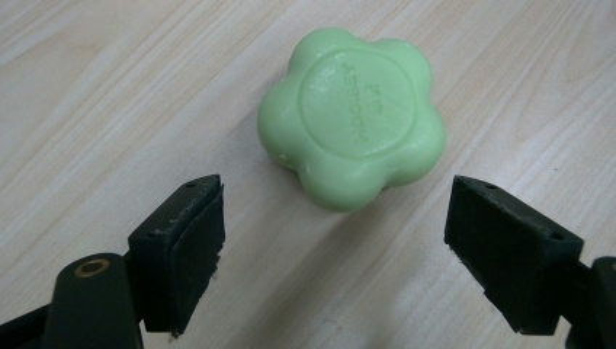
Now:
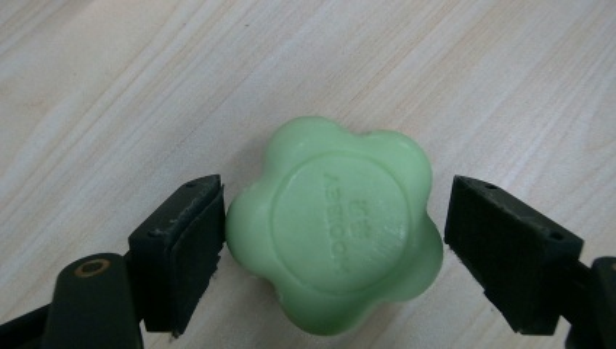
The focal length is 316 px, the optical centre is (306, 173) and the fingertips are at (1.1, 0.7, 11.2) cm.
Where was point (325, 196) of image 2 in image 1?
[344, 81]
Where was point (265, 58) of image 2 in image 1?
[285, 9]
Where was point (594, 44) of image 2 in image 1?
out of view
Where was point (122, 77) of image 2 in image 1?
[164, 25]
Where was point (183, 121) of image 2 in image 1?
[215, 60]
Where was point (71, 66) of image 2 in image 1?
[121, 16]
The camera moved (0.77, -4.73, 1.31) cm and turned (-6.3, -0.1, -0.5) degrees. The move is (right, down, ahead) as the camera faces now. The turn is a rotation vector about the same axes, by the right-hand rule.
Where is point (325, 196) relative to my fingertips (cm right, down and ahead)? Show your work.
In image 1: (344, 81)
Lens distortion: small
Without the rotation = (344, 81) rotated by (6.3, 0.1, 0.5) degrees = (347, 42)
Shift in y = 42 − 196 = -154 px
Pixels from centre = 42 − 173 = -131 px
Depth = (focal length × move down − pixels from centre × move ahead) / shift = (316 × (-4.73) − (-131) × 1.31) / (-154) = (-1494.68 − (-171.61)) / (-154) = -1323.07 / (-154) = 8.6 cm
Right of the camera = (x − centre x) × depth / focal length = (325 − 306) × 8.6 / 316 = 0.5 cm
Down from the camera = (y − centre y) × depth / focal length = (196 − 173) × 8.6 / 316 = 0.6 cm
From the fingertips = (right, down, depth) − fingertips = (0.5, 0.6, 8.6) − (1.1, 0.7, 11.2) = (-0.6, -0.1, -2.6) cm
Would closing now pinch that exact spot? maybe
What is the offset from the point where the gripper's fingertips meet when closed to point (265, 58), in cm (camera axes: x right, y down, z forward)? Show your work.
In image 1: (285, 9)
Lens distortion: small
Without the rotation = (285, 9) rotated by (6.3, 0.1, 0.5) degrees = (286, -38)
Shift in y = -38 − 58 = -96 px
Pixels from centre = -38 − 173 = -211 px
Depth = (focal length × move down − pixels from centre × move ahead) / shift = (316 × (-4.73) − (-211) × 1.31) / (-96) = (-1494.68 − (-276.41)) / (-96) = -1218.27 / (-96) = 12.7 cm
Right of the camera = (x − centre x) × depth / focal length = (265 − 306) × 12.7 / 316 = -1.6 cm
Down from the camera = (y − centre y) × depth / focal length = (58 − 173) × 12.7 / 316 = -4.6 cm
From the fingertips = (right, down, depth) − fingertips = (-1.6, -4.6, 12.7) − (1.1, 0.7, 11.2) = (-2.7, -5.3, 1.5) cm
Would closing now pinch that exact spot? no
